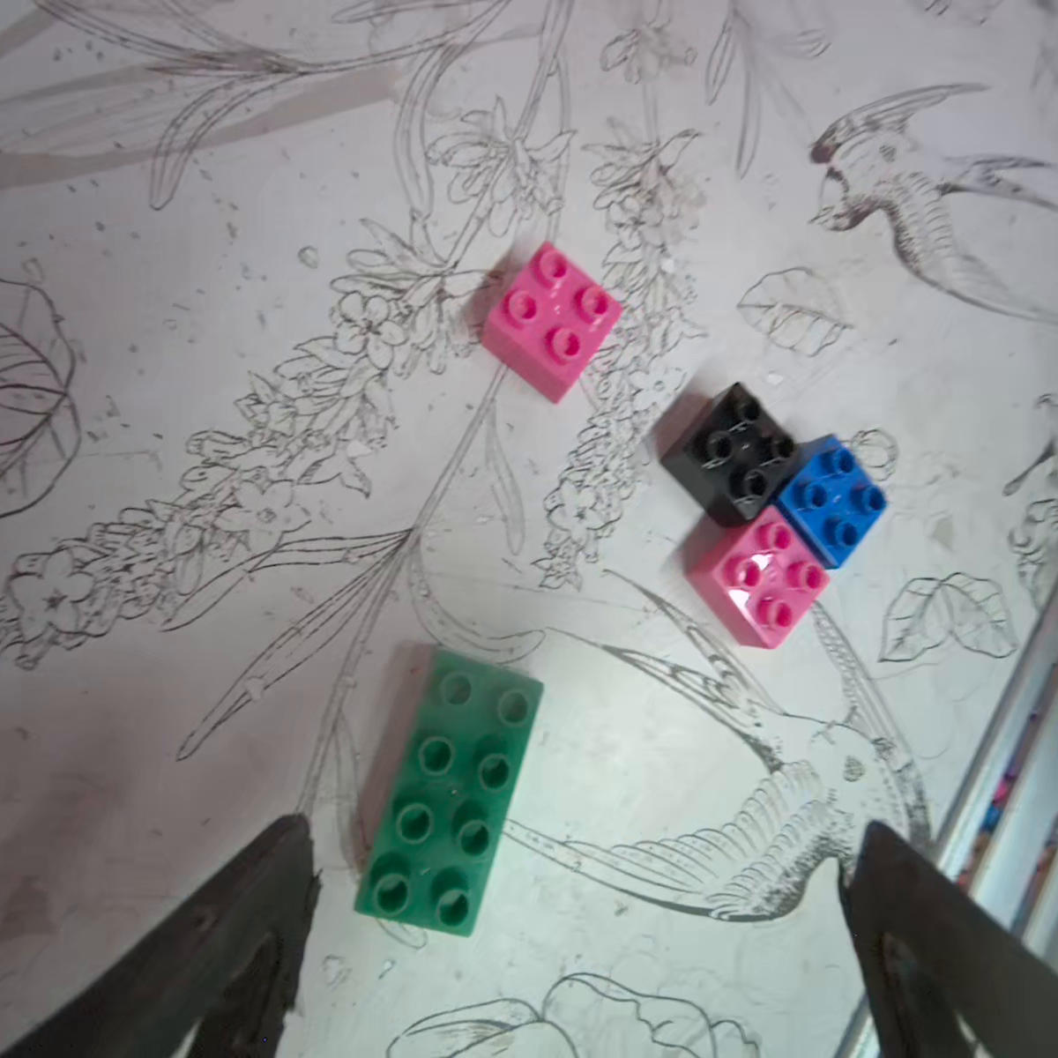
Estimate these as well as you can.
To grasp the green brick @ 449,792, what opening width is needed (mm)? A rough figure will do. Tell me briefly.
Answer:
32 mm, roughly.
Estimate depth: the green brick @ 449,792. Give it in mm. A rough figure will do. Tell me briefly.
Answer:
Roughly 161 mm.
